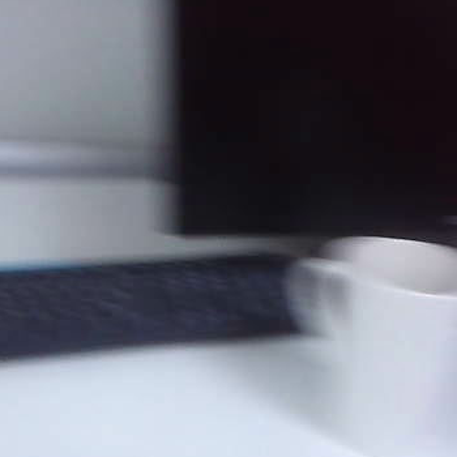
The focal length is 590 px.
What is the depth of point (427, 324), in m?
0.326
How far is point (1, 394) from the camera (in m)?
0.424
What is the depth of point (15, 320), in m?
0.470
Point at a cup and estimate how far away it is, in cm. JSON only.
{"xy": [392, 302], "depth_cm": 33.0}
